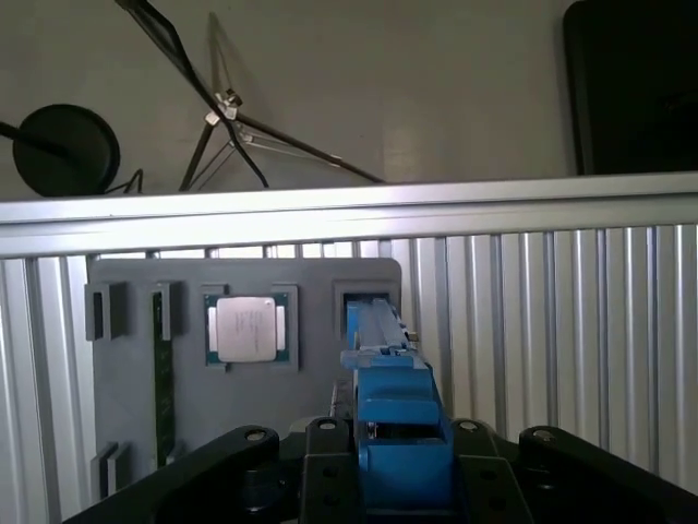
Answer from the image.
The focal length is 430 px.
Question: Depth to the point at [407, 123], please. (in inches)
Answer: Approx. 45.8 in

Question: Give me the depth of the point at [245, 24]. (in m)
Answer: Approx. 1.139 m

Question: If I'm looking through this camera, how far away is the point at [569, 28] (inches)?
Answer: Approx. 44.5 in

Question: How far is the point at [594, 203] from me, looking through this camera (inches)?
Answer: Approx. 13.1 in

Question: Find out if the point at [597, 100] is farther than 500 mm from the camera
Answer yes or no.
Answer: Yes

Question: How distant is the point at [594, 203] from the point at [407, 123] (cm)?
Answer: Approx. 89.9 cm

